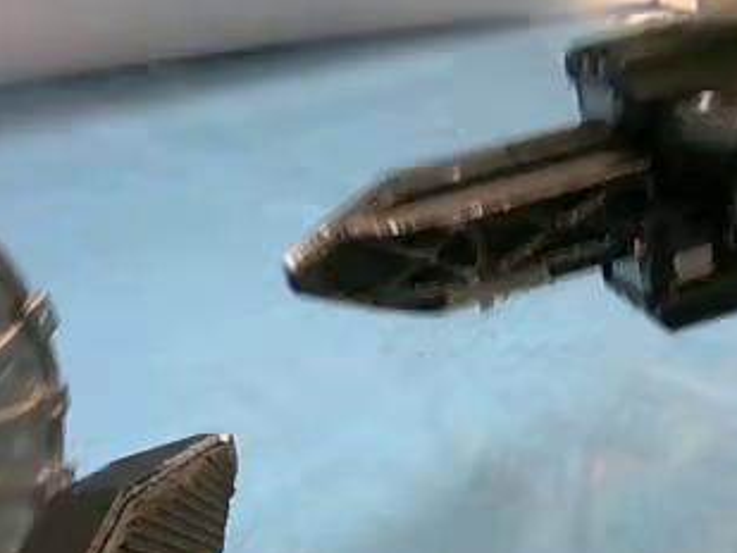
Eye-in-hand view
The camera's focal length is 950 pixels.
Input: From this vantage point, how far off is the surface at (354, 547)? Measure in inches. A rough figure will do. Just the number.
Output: 10
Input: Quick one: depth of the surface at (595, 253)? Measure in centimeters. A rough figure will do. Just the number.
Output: 19
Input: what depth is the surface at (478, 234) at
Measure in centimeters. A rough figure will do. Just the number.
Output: 18
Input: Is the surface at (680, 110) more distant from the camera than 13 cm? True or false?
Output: True
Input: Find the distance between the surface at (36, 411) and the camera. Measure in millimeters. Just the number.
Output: 145
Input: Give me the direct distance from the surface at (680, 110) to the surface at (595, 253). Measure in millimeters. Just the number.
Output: 33
